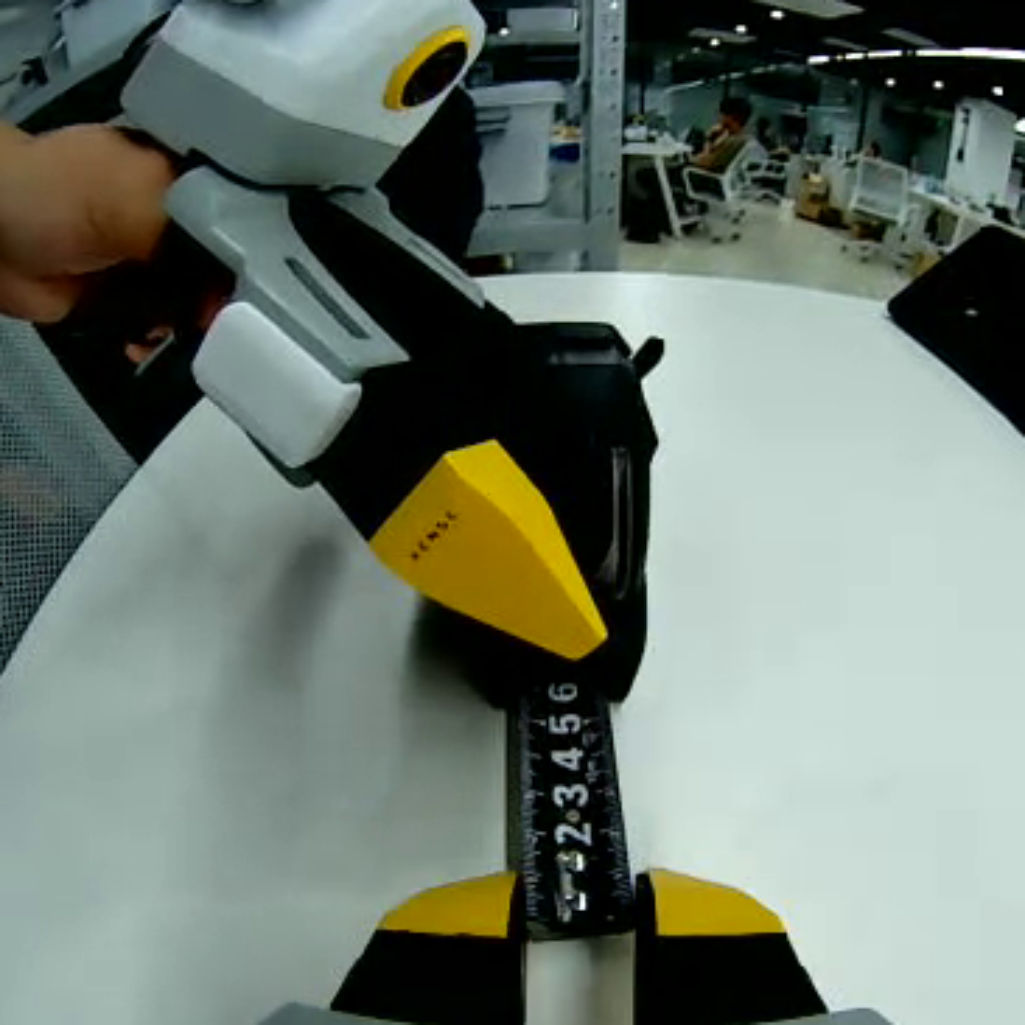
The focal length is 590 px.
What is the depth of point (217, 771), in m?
0.146
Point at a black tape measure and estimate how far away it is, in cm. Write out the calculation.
Position in the image: (567, 821)
Edges: (510, 817), (621, 802)
Size in pixels = sqrt((621 - 510)^2 + (817 - 802)^2) = 112 px
Physical size: about 2.4 cm
Depth = focal length * physical size / size in pixels = 590 * 2.4 / 112 = 12.6 cm
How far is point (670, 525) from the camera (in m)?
0.227
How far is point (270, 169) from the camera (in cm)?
9.8
